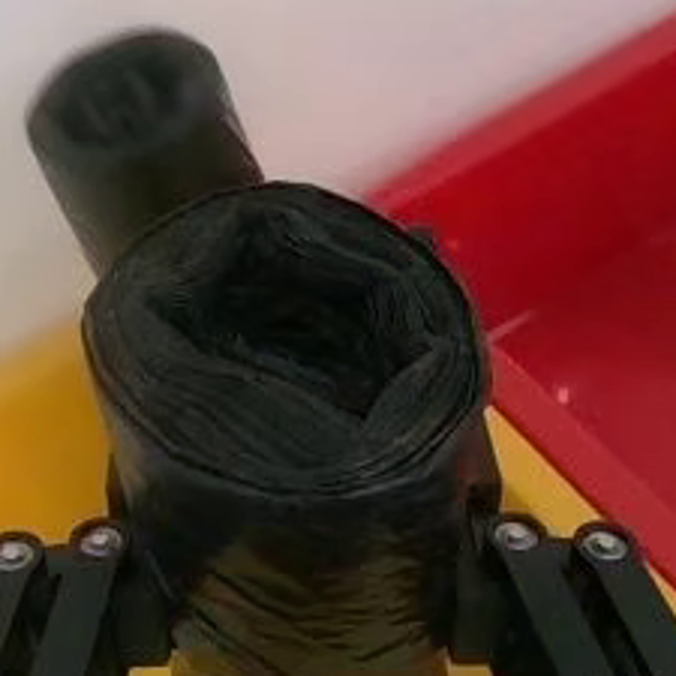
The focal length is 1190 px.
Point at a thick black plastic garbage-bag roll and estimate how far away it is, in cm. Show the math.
Pixel: (280, 476)
Endpoints: (115, 460), (482, 422)
Apparent span = √((482 − 115)² + (460 − 422)²) = 369 px
Physical span ≈ 4.3 cm
Distance = focal length × physical span / apparent span = 1190 × 4.3 / 369 = 13.9 cm
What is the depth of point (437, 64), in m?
0.362
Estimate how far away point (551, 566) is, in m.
0.153
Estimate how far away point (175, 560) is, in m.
0.146
